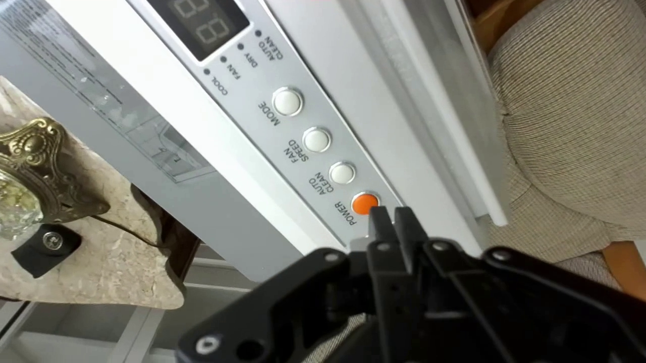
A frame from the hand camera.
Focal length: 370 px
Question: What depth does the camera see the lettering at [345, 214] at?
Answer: 8.8 in

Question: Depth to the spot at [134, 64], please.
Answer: 6.5 in

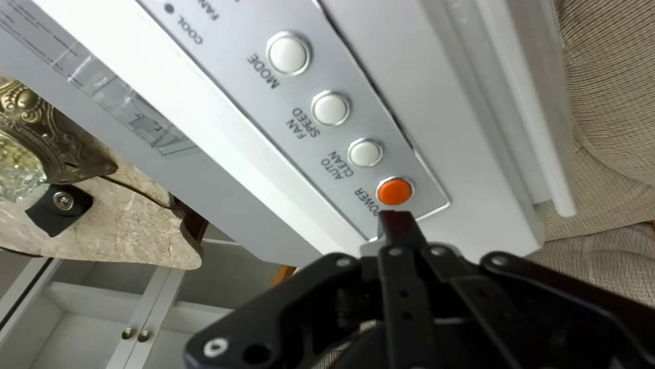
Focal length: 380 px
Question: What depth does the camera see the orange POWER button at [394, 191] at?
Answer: 6.7 in

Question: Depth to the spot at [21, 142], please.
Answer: 18.7 in

